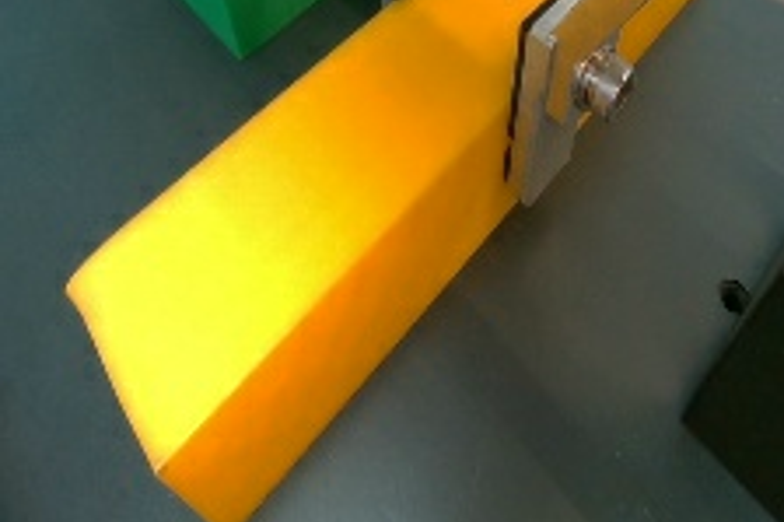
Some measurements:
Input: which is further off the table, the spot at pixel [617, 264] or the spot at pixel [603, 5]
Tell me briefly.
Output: The spot at pixel [603, 5] is higher.
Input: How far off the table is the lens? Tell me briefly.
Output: The camera is at 4.8in.
